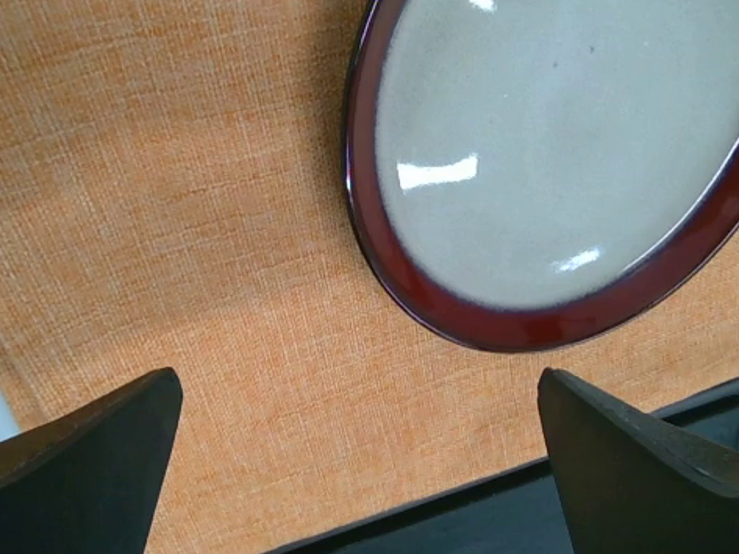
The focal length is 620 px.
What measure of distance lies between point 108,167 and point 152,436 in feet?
0.324

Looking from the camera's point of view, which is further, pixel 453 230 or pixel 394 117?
pixel 453 230

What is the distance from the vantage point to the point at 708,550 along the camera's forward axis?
7.5cm

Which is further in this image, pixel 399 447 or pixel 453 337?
pixel 399 447

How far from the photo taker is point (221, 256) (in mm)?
219

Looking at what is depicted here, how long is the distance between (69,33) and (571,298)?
0.217 m

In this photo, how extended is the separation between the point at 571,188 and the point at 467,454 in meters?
0.138

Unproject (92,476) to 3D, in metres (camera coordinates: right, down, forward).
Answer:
(-0.047, 0.034, 0.101)

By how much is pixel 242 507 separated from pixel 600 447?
0.199 metres

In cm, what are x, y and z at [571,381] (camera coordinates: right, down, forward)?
(4.3, 2.2, 13.0)

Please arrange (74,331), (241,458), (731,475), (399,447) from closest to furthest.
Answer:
(731,475), (74,331), (241,458), (399,447)

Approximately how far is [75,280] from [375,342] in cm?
11.9

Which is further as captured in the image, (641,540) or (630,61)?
(630,61)

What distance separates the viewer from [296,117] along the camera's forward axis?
20.6 centimetres

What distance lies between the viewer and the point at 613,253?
0.273 metres

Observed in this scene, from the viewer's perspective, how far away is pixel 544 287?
0.269 metres

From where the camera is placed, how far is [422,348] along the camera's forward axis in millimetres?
271

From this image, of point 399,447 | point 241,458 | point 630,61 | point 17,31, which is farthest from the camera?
point 399,447

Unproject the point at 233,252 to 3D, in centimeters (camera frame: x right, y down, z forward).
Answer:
(-4.9, -0.9, 22.0)

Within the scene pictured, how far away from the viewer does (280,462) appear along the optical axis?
0.873ft

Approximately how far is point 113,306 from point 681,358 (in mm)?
285

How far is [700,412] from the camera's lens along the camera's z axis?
388 millimetres

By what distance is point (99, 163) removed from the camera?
0.189 metres
